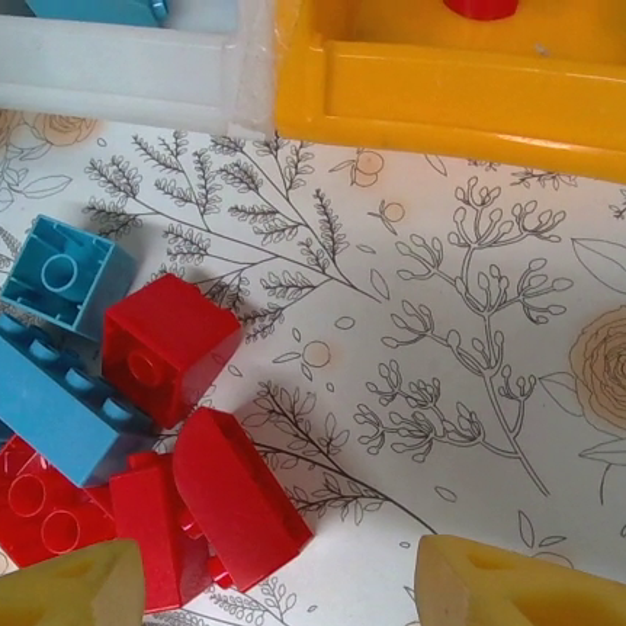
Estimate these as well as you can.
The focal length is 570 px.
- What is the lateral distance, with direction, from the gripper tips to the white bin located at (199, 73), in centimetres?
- Left: 2.2cm
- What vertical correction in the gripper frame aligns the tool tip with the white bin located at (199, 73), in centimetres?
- Up: 7.5cm
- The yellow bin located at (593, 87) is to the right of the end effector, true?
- Yep
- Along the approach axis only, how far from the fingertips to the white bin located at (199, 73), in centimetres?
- 11.9cm
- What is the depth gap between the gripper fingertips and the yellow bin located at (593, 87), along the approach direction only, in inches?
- 3.5in
